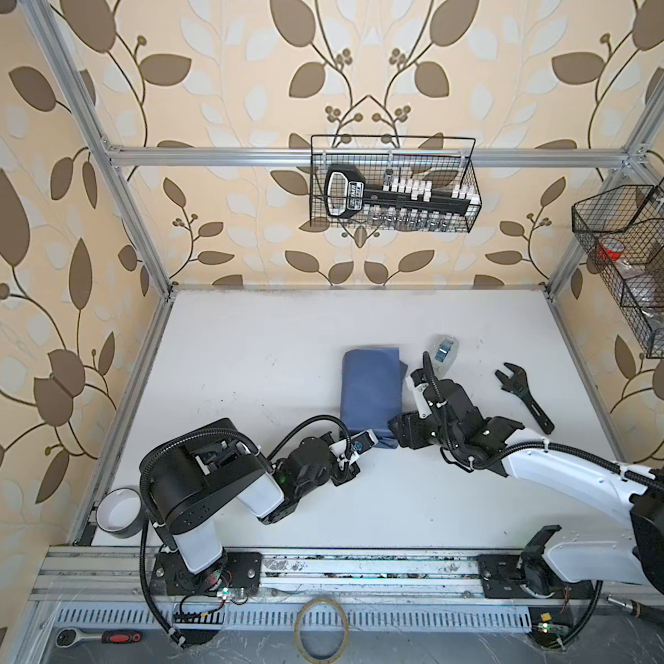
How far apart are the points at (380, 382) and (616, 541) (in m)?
0.512
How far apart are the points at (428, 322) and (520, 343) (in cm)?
24.7
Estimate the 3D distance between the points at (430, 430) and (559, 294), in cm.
77.1
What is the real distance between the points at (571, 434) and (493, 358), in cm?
24.8
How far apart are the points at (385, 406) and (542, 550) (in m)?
0.382
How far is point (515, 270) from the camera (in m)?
1.208
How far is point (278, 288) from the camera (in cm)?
125.1
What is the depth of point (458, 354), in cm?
107.8
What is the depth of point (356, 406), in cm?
90.4
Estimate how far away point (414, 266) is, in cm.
120.6
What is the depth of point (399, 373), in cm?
93.2
